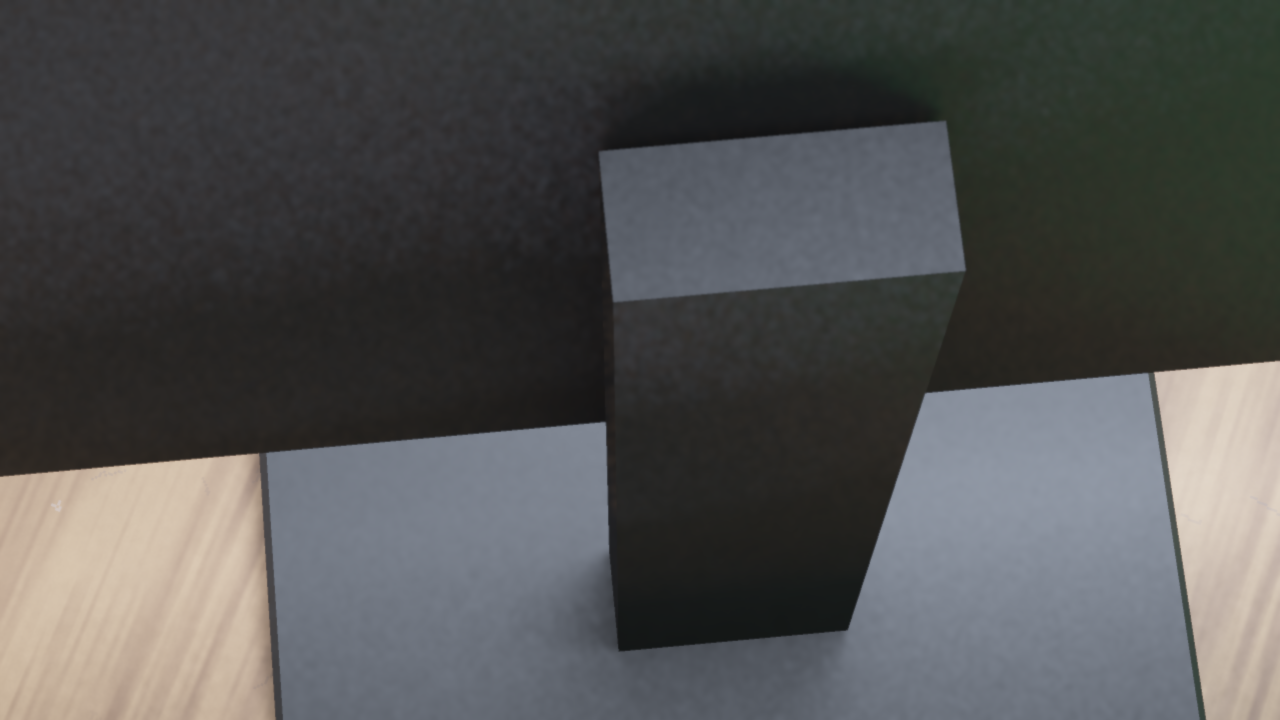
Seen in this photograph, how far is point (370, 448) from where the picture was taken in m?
0.754

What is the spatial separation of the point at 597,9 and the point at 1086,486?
0.343m

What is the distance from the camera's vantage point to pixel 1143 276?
0.583m

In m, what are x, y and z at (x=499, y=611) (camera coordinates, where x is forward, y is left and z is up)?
(0.742, 0.034, -0.060)

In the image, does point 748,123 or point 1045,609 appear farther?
point 1045,609

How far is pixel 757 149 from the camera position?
1.604ft

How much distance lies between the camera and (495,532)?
0.748 m

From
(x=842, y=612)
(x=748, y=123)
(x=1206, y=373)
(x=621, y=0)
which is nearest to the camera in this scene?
(x=621, y=0)

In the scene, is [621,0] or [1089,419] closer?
[621,0]

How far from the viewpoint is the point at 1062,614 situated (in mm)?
743

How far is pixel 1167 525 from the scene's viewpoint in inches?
29.50

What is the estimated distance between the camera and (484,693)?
29.00 inches

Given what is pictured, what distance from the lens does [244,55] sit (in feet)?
1.452

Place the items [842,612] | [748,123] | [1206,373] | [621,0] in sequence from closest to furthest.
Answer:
[621,0], [748,123], [842,612], [1206,373]

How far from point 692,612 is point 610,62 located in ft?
0.878

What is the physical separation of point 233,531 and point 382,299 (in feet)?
0.715

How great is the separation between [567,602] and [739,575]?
81 millimetres

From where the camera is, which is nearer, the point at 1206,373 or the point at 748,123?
the point at 748,123

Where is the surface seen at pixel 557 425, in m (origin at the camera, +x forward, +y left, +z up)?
(0.643, 0.017, -0.014)

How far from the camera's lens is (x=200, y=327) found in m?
0.559

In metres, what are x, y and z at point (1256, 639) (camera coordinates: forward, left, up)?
(0.751, -0.149, -0.068)

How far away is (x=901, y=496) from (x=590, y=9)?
0.331 metres

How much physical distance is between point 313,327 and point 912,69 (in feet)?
0.467
